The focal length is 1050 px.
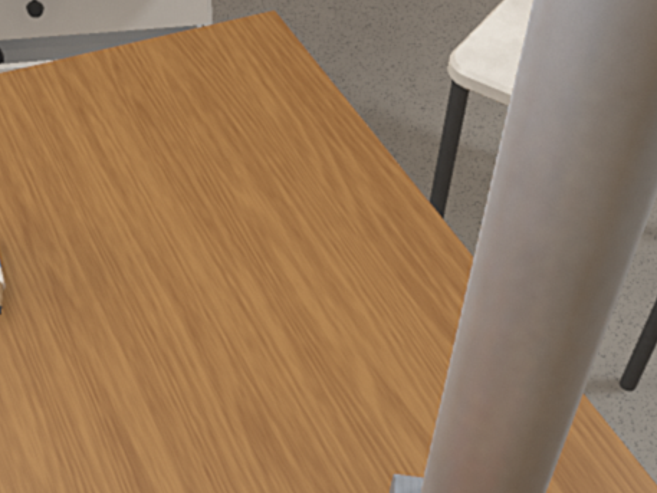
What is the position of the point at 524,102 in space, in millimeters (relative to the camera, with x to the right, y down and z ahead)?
(69, -51, 377)

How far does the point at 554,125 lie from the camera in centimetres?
36.7

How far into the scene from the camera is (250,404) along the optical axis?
30.34 inches

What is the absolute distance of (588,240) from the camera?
39.2cm

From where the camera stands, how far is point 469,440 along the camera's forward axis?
0.48 meters

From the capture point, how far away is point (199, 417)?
2.492 ft

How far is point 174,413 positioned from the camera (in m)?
0.76

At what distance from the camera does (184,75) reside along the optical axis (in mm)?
1045

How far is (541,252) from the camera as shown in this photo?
400 millimetres

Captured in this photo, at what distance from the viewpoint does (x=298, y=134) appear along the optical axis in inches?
39.09
